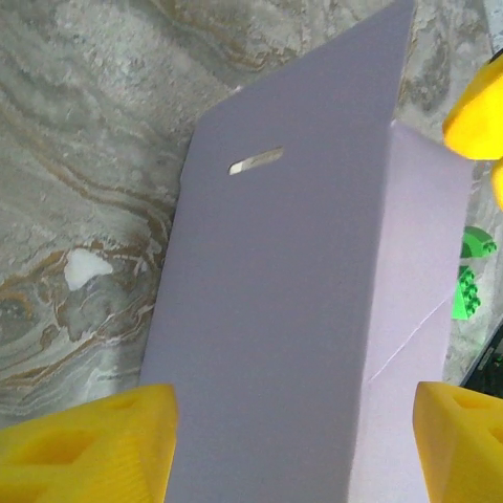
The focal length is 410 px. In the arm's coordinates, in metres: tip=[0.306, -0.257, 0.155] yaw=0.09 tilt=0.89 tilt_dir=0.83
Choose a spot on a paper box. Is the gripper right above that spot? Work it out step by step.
Paper box: at (302, 316)
Where the gripper would land: (97, 347)
Error right in the picture: about 0.030 m
Error up in the picture: about 0.017 m
Picture right, in the arm's axes = (cos(yaw), sin(yaw)) = (cos(0.09), sin(0.09)) = (0.996, 0.090)
Picture up, in the arm's axes = (-sin(yaw), cos(yaw)) = (-0.090, 0.996)
Move = error right * picture right + error up * picture up = 0.030 * (0.996, 0.090) + 0.017 * (-0.090, 0.996) = (0.028, 0.020) m
Goal = tip + move = (0.306, -0.257) + (0.028, 0.020) = (0.334, -0.237) m
Length of the move = sqrt(0.028^2 + 0.020^2) = 0.034 m
Lined up (within 0.02 m)? 0.034 >= 0.02, so no
